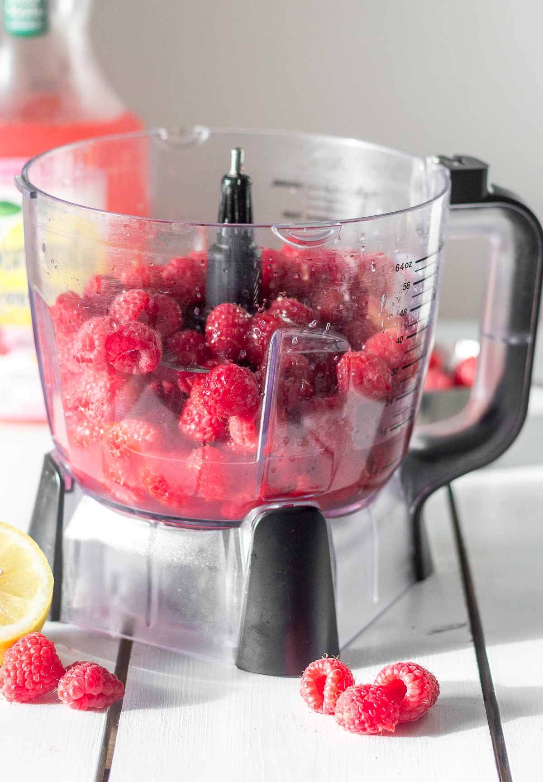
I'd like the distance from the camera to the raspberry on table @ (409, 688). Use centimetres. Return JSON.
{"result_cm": 57.8}

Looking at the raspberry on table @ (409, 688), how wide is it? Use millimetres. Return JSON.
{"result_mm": 25}

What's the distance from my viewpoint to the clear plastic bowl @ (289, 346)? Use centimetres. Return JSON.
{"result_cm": 57.4}

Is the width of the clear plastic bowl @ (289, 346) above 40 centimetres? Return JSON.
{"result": false}

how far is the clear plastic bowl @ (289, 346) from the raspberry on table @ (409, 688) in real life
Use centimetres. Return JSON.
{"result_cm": 14.8}

